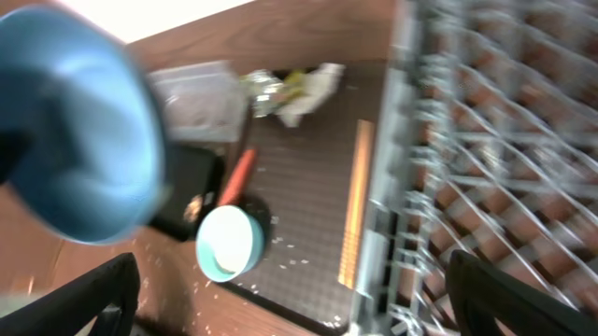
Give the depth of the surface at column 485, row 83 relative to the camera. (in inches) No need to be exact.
15 inches, roughly.
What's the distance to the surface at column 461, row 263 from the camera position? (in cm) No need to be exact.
Depth: 8 centimeters.
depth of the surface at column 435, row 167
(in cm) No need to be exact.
That's 38 centimeters.
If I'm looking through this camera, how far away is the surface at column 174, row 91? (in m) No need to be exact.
0.74 meters from the camera.
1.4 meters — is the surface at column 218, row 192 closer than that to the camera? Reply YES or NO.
YES
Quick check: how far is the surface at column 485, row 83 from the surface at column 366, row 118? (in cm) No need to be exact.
Somewhere around 16 centimeters.
